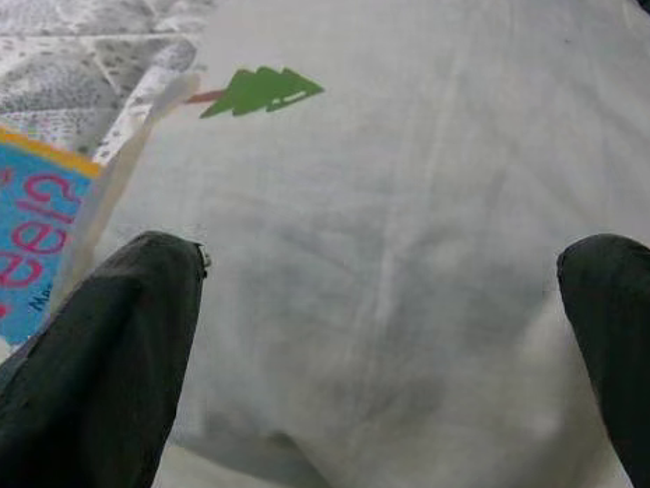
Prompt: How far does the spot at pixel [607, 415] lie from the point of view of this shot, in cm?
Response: Around 8.9 centimeters.

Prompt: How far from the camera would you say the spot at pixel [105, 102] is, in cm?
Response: Roughly 42.6 centimeters.

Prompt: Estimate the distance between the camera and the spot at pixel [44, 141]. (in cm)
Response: Close to 37.6 centimeters.

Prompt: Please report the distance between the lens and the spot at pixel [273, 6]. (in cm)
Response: I'd estimate 28.9 centimeters.

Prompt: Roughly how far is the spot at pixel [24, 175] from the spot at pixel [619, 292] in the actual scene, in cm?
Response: Just about 34.6 centimeters.

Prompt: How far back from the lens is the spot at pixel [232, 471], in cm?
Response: About 20.9 centimeters.

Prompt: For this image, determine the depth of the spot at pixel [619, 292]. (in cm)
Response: Somewhere near 8.4 centimeters.

